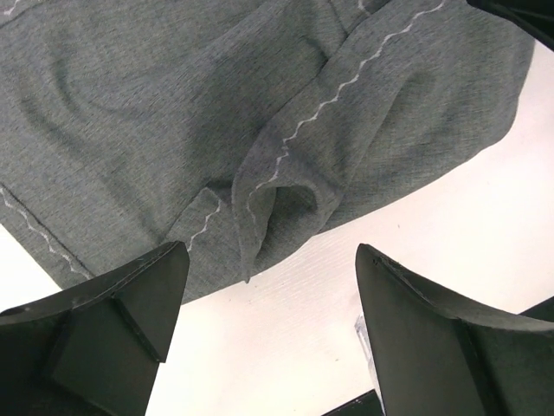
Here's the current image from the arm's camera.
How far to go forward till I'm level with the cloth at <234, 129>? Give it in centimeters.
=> 13.1 cm.
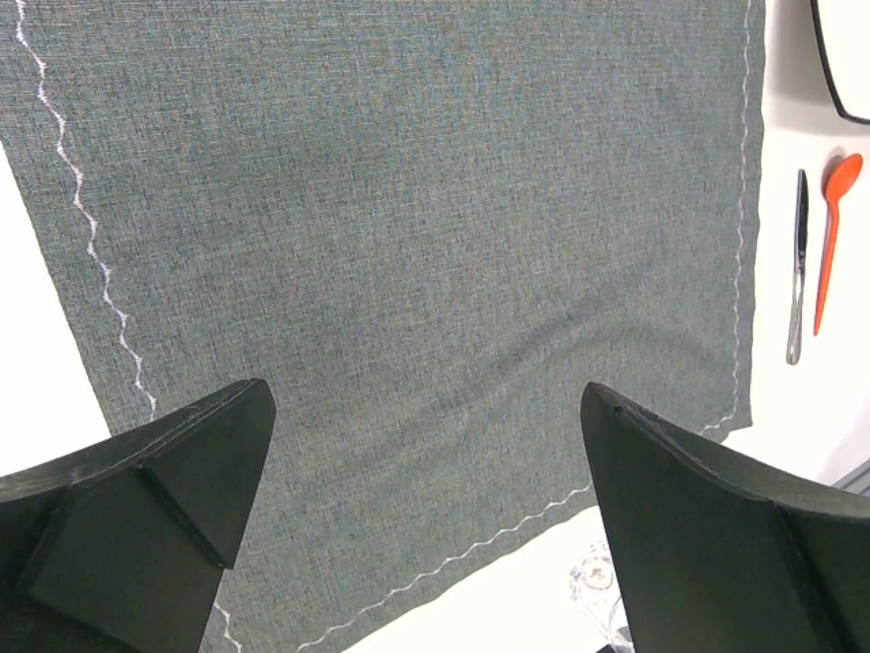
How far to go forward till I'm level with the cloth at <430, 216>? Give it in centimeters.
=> 16.1 cm.
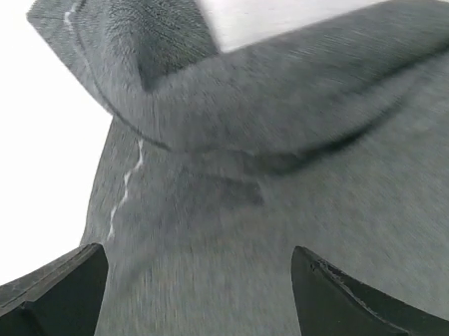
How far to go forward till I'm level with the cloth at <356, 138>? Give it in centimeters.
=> 7.4 cm.
